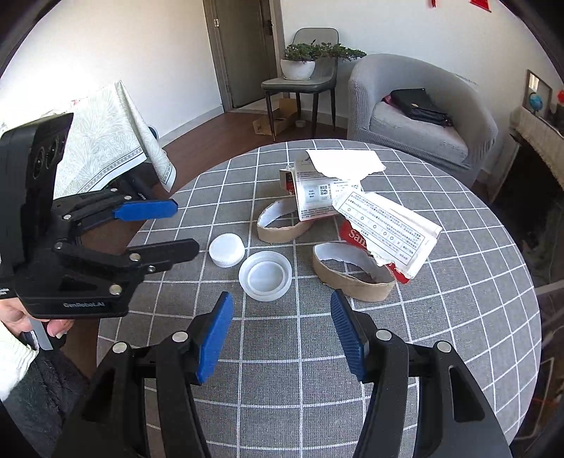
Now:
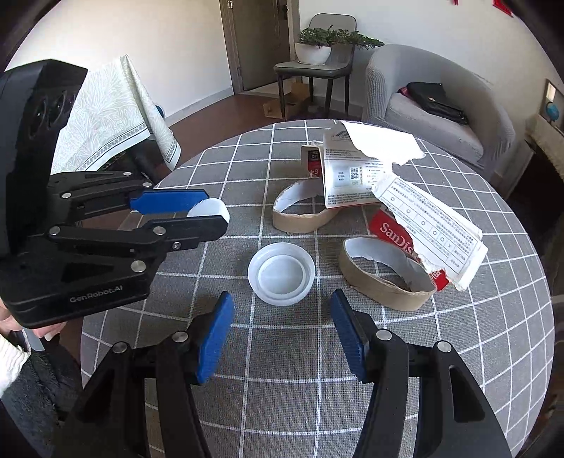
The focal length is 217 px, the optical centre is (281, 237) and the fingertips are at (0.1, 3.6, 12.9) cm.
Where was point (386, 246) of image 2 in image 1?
[353, 248]
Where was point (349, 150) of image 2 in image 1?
[316, 171]
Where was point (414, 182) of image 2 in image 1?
[382, 191]
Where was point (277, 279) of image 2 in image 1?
[262, 280]
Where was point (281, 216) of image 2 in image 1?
[264, 230]
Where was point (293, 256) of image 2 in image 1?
[275, 261]
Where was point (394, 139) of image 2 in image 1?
[354, 158]
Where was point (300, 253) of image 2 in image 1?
[281, 259]
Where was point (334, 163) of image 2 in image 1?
[304, 183]
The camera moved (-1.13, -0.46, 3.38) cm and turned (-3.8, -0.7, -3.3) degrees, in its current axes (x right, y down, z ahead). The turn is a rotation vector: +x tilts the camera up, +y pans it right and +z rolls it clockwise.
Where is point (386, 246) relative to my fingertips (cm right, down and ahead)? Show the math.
Same point in image 1: (353, 248)
Lens distortion: too large to triangulate
Depth: about 12.5 cm
Right of the camera: about 6.6 cm
Down from the camera: about 0.5 cm
Offset = (right, down, depth) - fingertips = (6.6, 0.5, 12.5) - (0.1, 3.6, 12.9) = (6.5, -3.1, -0.4) cm
Would closing now pinch that exact spot? no
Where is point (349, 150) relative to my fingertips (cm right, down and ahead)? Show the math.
Same point in image 1: (316, 171)
Lens distortion: too large to triangulate
Depth: about 13.9 cm
Right of the camera: about 4.8 cm
Down from the camera: about -6.2 cm
Offset = (right, down, depth) - fingertips = (4.8, -6.2, 13.9) - (0.1, 3.6, 12.9) = (4.7, -9.8, 1.0) cm
Would closing now pinch that exact spot? no
